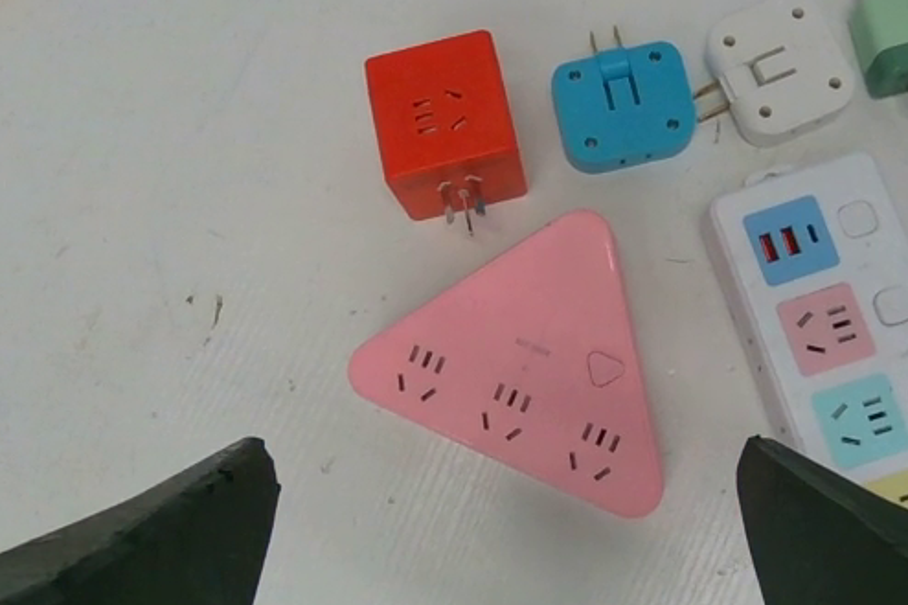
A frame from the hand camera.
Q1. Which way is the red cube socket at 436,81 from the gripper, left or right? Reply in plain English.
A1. With respect to the fingers, the red cube socket at 436,81 is located on the left.

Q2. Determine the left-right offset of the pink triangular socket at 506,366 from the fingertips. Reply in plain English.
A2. Relative to the jaws, the side-to-side position of the pink triangular socket at 506,366 is 0.3 cm left.

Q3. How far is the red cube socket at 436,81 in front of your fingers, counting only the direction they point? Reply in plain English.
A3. The forward distance from the fingertips along the gripper's pointing direction to the red cube socket at 436,81 is 23.0 cm.

